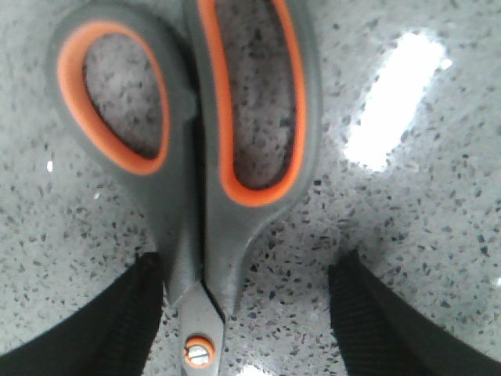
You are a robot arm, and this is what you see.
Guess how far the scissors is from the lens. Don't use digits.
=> Twelve centimetres
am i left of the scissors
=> No
